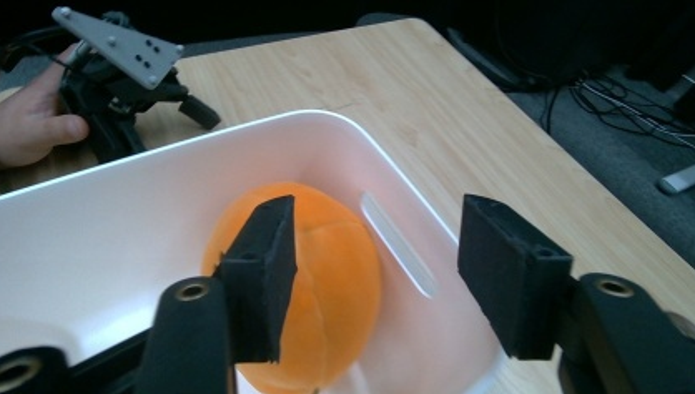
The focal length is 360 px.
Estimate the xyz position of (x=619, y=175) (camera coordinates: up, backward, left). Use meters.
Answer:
(0.083, -1.375, -1.042)

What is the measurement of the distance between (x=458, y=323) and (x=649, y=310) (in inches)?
6.15

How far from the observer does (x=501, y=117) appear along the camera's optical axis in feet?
1.569

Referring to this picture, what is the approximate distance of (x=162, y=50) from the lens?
0.294 m

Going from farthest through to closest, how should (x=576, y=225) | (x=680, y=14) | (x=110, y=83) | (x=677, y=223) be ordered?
(x=680, y=14) > (x=677, y=223) > (x=576, y=225) > (x=110, y=83)

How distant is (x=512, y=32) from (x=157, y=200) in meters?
1.669

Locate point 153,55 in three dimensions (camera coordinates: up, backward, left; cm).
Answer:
(11.3, -28.6, 15.5)

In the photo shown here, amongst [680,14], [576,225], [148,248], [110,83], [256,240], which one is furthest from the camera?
[680,14]

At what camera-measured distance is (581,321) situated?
0.215 ft

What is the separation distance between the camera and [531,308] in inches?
2.90

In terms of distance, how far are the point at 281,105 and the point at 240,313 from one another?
0.395 m

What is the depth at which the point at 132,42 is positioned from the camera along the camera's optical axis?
0.275 m

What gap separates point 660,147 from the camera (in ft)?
4.926

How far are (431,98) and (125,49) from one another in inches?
13.83

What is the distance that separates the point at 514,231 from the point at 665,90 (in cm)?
229.4

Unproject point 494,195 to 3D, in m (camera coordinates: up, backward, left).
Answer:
(0.002, -0.400, -0.163)

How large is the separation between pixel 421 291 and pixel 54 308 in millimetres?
244

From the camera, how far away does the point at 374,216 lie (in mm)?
243

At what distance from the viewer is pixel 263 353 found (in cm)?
7.4

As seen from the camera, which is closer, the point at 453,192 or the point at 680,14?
the point at 453,192

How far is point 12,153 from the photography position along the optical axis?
0.985 feet

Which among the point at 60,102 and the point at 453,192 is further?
the point at 453,192

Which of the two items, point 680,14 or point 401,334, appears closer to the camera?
point 401,334
